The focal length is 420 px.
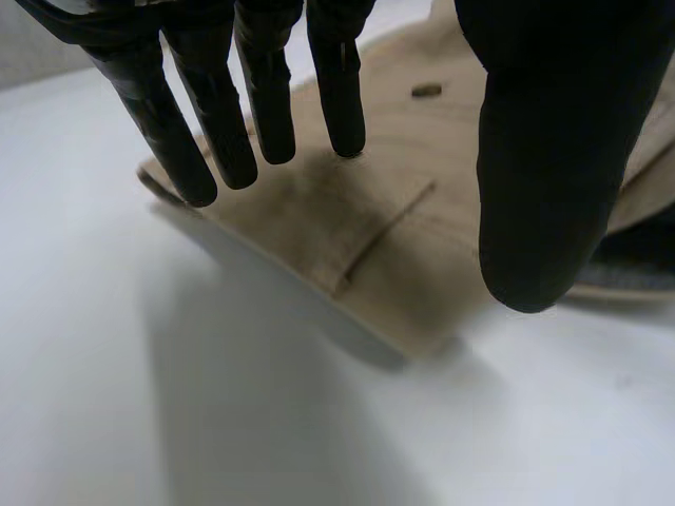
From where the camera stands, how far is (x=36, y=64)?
0.605 metres

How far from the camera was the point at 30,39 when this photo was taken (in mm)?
588

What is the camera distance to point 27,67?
60.2 centimetres

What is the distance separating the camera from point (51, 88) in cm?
57.0

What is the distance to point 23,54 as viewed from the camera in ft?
1.943

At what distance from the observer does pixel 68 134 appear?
46.1 cm

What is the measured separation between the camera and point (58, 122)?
0.483m

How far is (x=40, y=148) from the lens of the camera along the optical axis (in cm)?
44.1
